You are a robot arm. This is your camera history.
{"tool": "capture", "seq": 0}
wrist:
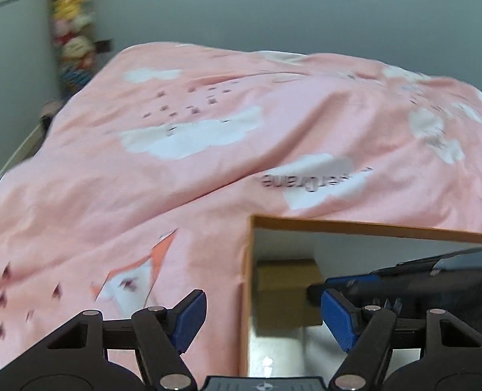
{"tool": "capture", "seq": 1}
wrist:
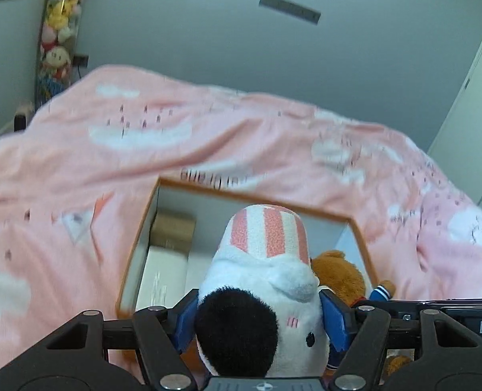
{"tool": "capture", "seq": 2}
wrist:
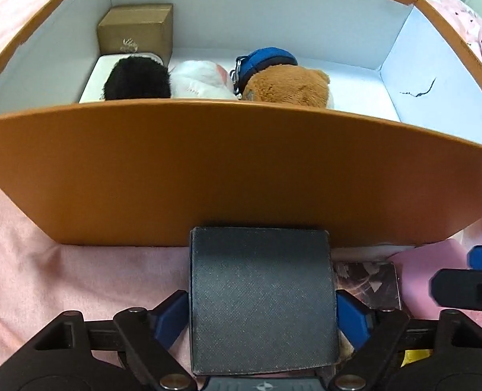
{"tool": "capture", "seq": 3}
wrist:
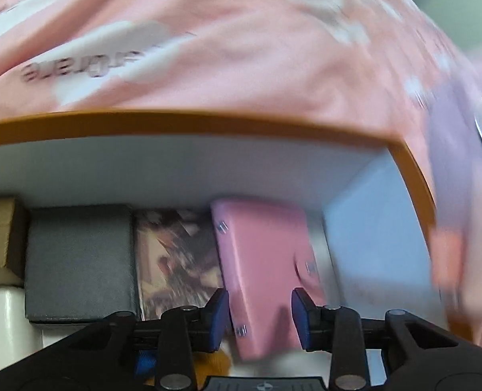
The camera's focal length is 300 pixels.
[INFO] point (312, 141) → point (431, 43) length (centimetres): 79
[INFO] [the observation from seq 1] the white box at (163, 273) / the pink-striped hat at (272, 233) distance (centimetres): 26
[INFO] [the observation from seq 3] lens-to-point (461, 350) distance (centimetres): 6
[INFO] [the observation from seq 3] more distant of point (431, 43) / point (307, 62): point (431, 43)
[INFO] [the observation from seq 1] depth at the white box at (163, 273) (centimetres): 36
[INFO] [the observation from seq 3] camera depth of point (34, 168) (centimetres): 13
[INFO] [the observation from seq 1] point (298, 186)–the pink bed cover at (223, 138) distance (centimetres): 18
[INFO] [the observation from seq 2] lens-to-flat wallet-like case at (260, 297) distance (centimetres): 12
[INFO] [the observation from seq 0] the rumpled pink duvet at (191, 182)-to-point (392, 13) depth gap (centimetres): 105
